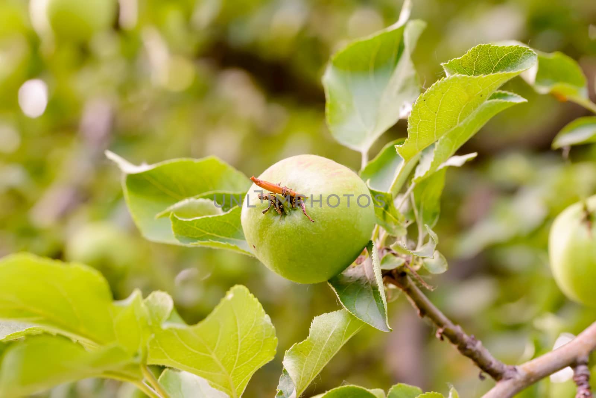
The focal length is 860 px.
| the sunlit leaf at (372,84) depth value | 36 cm |
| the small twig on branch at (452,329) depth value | 32 cm |
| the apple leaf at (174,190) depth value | 34 cm |
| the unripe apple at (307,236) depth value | 28 cm |
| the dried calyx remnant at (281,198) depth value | 28 cm |
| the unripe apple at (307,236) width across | 4 cm |
